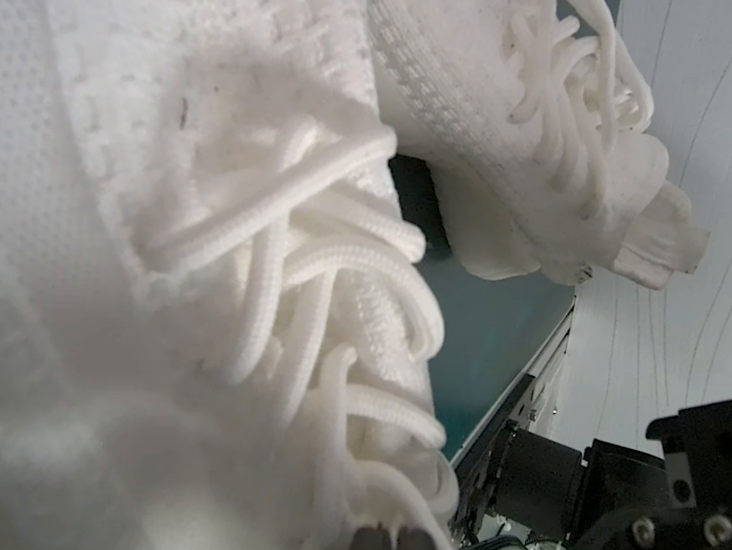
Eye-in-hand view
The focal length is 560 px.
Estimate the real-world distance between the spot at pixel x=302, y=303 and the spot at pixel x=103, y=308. approx 2.9 cm
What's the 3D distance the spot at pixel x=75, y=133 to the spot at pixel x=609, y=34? It's about 16.8 cm.
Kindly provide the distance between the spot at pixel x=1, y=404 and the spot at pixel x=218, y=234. Looks like 3.2 cm.
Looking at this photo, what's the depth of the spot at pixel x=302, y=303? Its depth is about 9.2 cm.
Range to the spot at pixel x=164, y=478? Somewhere near 8.9 cm.
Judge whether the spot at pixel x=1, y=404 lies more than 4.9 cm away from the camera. Yes.
